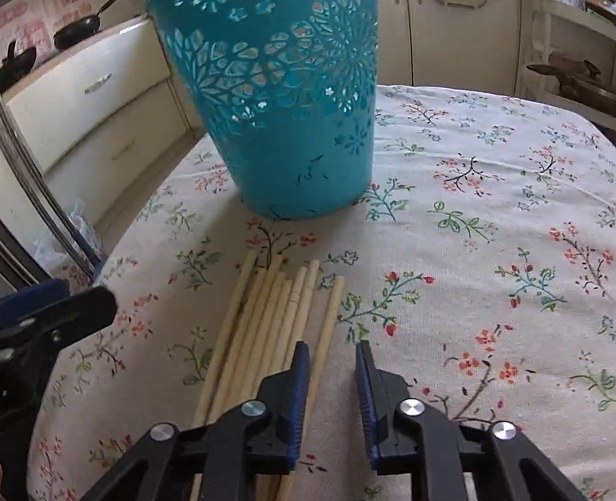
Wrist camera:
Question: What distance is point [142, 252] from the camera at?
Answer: 0.205 m

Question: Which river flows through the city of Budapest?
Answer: The Danube

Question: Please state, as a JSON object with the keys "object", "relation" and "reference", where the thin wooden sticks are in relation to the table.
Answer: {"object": "thin wooden sticks", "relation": "on", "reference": "table"}

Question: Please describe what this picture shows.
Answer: The picture shows a robotic gripper over a table in what appears to be a kitchen, with several thin wooden sticks and a perforated container resting on a patterned tablecloth.

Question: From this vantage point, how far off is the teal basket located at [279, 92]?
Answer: 0.126 m

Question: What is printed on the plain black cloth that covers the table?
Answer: The cloth is not plain black; it is a pale cloth with a floral print.

